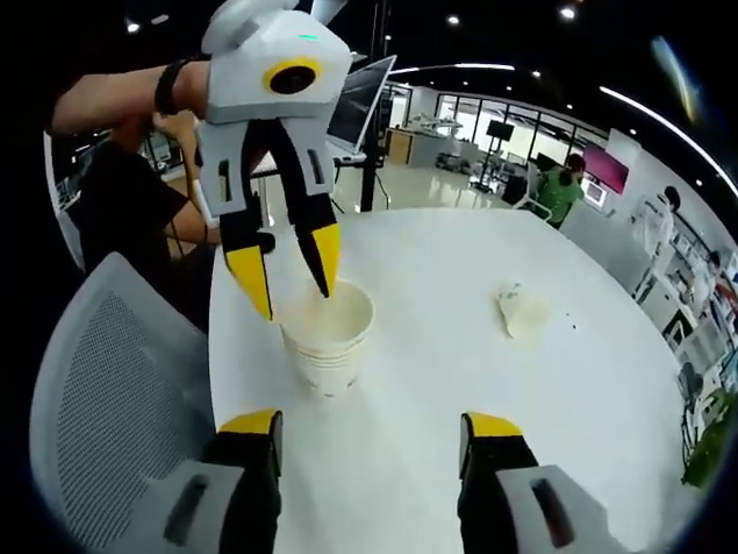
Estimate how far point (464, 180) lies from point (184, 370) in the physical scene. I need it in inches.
Roughly 193.8 inches in a straight line.
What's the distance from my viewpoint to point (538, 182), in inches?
About 70.7 inches from the camera.
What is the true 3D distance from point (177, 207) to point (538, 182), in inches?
Best guess: 101.0 inches.
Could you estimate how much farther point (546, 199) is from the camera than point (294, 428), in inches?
by 58.6 inches
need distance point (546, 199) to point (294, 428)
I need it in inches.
Estimated: 94.3 inches.
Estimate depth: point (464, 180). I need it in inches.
Close to 166.5 inches.
